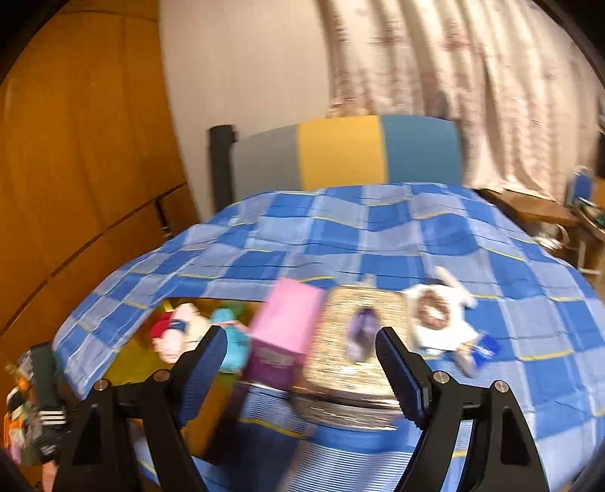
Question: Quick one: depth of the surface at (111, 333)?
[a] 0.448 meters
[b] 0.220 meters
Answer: a

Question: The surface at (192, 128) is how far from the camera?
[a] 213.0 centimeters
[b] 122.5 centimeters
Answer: b

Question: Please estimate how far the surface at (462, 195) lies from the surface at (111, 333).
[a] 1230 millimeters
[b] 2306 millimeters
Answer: a

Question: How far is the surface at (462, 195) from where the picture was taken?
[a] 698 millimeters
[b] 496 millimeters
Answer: a

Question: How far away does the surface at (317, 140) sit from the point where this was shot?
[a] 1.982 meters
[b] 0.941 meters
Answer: b

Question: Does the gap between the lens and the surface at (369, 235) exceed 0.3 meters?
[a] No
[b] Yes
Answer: b

